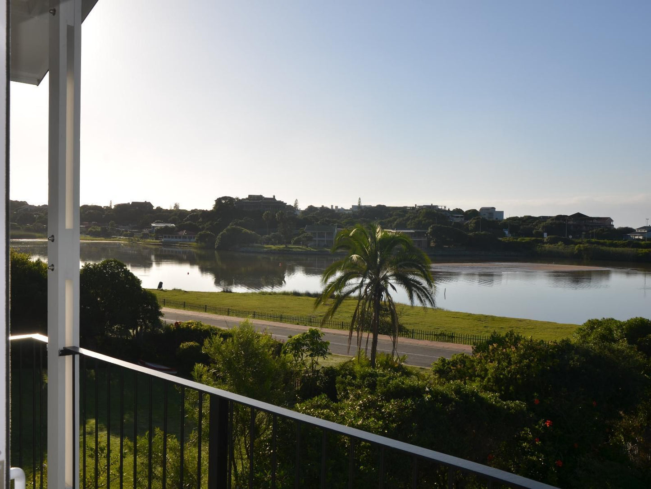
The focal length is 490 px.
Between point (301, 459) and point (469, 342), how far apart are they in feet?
52.9

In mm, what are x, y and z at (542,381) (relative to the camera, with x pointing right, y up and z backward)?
(3724, -2345, -8383)

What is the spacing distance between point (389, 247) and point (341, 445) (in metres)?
8.23

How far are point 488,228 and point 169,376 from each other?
4500 cm

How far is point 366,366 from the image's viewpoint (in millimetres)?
11469

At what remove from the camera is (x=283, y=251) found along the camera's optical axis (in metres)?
43.8

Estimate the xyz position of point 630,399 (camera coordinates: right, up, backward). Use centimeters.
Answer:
(537, -272, -860)

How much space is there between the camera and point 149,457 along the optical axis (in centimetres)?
150

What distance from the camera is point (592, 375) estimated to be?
8.52 m

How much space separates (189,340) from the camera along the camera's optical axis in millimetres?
15203

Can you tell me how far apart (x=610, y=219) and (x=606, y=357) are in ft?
153

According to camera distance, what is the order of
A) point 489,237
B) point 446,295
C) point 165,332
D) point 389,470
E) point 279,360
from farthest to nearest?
point 489,237, point 446,295, point 165,332, point 279,360, point 389,470

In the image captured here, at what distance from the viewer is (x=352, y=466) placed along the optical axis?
102 cm

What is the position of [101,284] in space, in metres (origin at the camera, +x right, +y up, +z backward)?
(-7.20, -1.30, -15.72)

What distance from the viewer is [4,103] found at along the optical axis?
49 cm

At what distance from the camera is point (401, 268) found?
13.2 meters

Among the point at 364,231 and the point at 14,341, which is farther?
the point at 364,231

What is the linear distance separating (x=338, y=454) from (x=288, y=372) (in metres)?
4.00

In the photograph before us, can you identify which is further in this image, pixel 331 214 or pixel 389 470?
pixel 331 214

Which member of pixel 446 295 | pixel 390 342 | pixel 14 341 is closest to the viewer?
pixel 14 341

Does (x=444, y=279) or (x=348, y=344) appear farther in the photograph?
(x=444, y=279)

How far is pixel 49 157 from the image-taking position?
150 cm

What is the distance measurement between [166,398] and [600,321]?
500 inches
